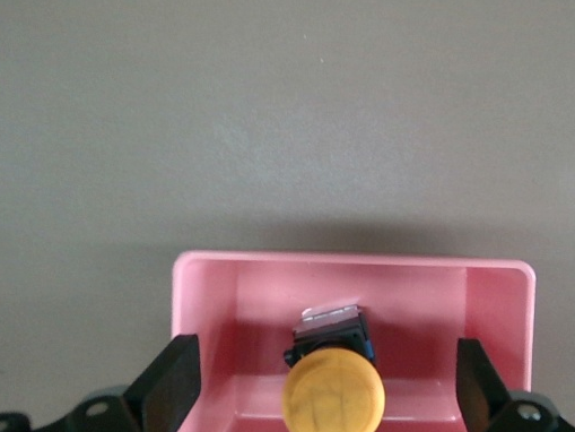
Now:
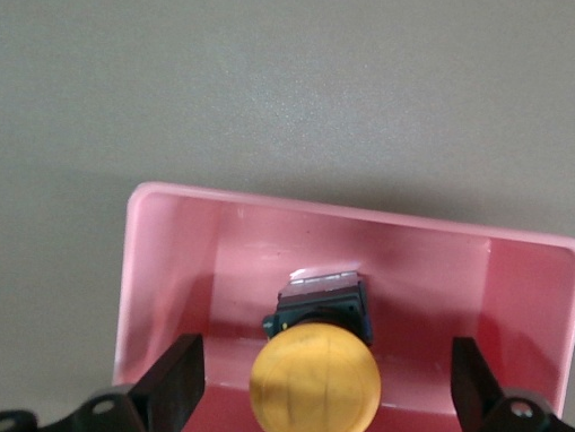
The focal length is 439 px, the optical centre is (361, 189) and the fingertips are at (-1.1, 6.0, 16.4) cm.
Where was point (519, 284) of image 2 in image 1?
[488, 301]
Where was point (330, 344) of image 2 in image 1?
[341, 364]
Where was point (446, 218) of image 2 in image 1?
[426, 253]
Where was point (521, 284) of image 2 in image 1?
[490, 301]
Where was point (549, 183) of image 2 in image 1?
[509, 213]
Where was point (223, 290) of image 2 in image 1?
[248, 332]
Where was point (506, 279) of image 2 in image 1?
[478, 299]
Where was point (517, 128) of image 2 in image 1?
[477, 170]
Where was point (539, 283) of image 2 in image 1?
[502, 299]
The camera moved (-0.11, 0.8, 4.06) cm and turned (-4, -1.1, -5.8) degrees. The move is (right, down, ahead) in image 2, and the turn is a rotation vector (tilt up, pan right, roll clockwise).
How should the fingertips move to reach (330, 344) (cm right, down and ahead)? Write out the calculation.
Same point in image 1: (341, 364)
Lens distortion: small
Corrected for the turn = (341, 364) rotated by (4, 1.1, 5.8) degrees = (334, 327)
Disparity in y = 327 - 344 = -17 px
Pixels from centre = 327 - 189 = 138 px
Depth = (focal length · move down - pixels from centre · move ahead) / disparity = (439 · 0.8 - 138 · 4.06) / (-17) = (351.2 - 560.28) / (-17) = -209.08 / (-17) = 12.3 cm
Right of the camera = (x - centre x) · depth / focal length = (330 - 361) · 12.3 / 439 = -0.9 cm
Down from the camera = (y - centre y) · depth / focal length = (344 - 189) · 12.3 / 439 = 4.3 cm
Offset = (right, down, depth) - fingertips = (-0.9, 4.3, 12.3) - (-1.1, 6.0, 16.4) = (0.2, -1.7, -4.1) cm
Between the fingers? no
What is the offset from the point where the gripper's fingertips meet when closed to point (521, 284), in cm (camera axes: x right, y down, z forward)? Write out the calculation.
Same point in image 1: (490, 301)
Lens distortion: small
Corrected for the turn = (490, 301) rotated by (4, 1.1, 5.8) degrees = (487, 282)
Disparity in x = 487 - 521 = -34 px
Pixels from centre = 487 - 361 = 126 px
Depth = (focal length · move right - pixels from centre · move ahead) / disparity = (439 · (-0.11) - 126 · 4.06) / (-34) = (-48.29 - 511.56) / (-34) = -559.85 / (-34) = 16.5 cm
Right of the camera = (x - centre x) · depth / focal length = (521 - 361) · 16.5 / 439 = 6.0 cm
Down from the camera = (y - centre y) · depth / focal length = (284 - 189) · 16.5 / 439 = 3.6 cm
Offset = (right, down, depth) - fingertips = (6.0, 3.6, 16.5) - (-1.1, 6.0, 16.4) = (7.1, -2.4, 0.1) cm
Between the fingers? no
